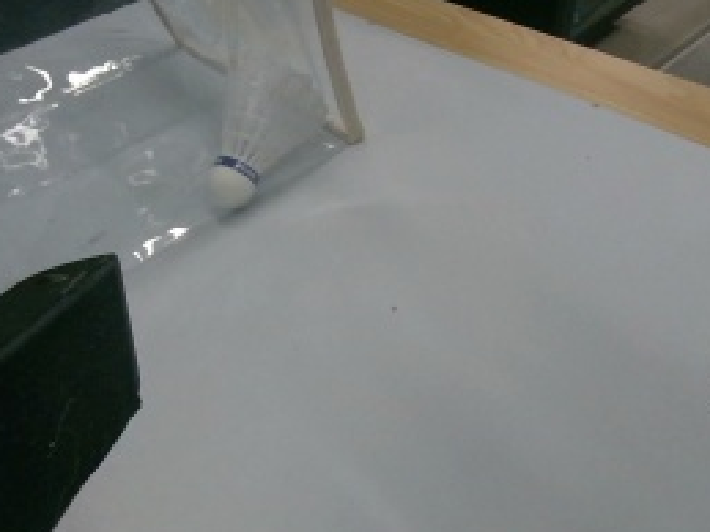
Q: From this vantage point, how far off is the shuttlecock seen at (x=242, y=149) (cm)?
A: 32.6cm
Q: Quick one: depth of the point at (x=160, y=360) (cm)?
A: 27.0cm
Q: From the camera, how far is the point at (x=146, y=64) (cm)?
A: 46.6cm
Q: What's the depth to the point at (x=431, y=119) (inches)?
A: 14.9in
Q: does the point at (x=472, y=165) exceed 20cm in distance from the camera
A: Yes
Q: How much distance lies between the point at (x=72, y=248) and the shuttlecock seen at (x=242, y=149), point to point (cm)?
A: 10.5cm
